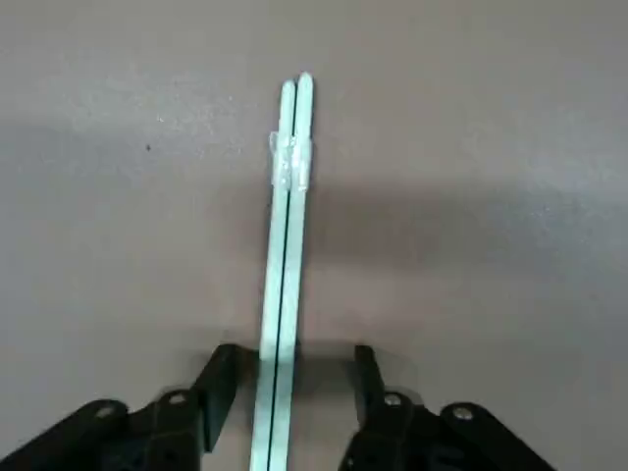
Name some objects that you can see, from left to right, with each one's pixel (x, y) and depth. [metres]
- pale green chopstick: [263, 411]; 0.153 m
- pale green chopstick: [281, 428]; 0.154 m

